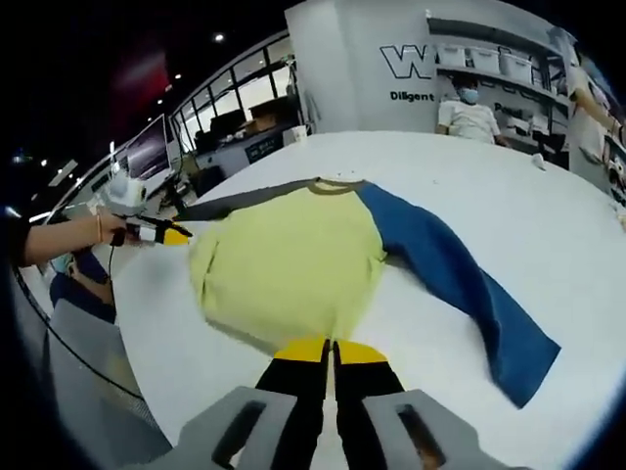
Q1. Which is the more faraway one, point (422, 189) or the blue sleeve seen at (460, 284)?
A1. point (422, 189)

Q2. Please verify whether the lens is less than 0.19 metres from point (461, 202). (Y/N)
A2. N

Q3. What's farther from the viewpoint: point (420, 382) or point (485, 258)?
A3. point (485, 258)

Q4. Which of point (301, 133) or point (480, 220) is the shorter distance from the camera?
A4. point (480, 220)

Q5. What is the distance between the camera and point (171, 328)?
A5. approx. 0.221 metres

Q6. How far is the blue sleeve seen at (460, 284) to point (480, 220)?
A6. approx. 0.167 metres

